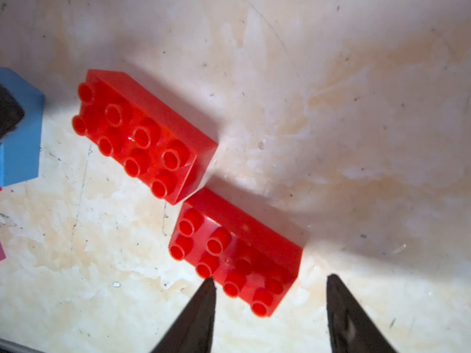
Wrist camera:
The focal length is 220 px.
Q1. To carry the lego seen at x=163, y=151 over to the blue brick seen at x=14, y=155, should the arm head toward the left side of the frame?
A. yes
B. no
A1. A

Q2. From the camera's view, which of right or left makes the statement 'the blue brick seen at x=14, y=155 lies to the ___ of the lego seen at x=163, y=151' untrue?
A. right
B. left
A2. A

